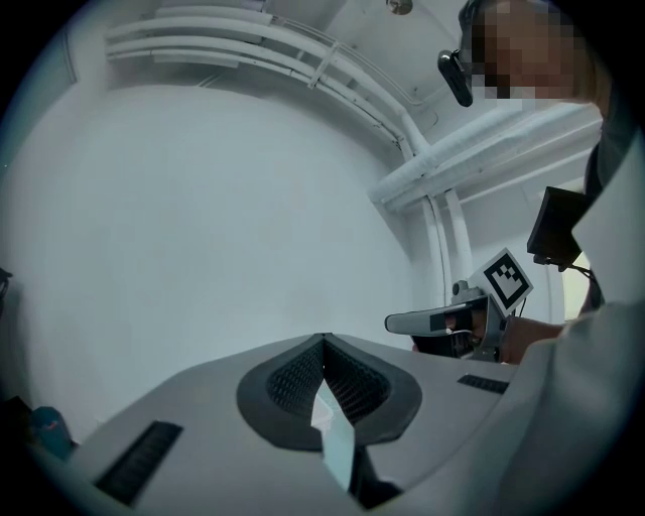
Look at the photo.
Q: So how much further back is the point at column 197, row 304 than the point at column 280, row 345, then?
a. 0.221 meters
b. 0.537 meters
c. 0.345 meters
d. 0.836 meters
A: c. 0.345 meters
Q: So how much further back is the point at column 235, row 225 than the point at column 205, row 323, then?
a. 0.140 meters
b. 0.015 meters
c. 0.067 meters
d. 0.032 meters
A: a. 0.140 meters
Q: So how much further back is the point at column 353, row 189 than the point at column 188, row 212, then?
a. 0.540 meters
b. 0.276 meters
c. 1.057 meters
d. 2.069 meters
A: a. 0.540 meters
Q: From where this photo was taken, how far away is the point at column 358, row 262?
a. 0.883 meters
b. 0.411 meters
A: a. 0.883 meters
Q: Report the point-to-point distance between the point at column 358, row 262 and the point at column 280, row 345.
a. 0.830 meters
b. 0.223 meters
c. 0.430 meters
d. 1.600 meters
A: a. 0.830 meters
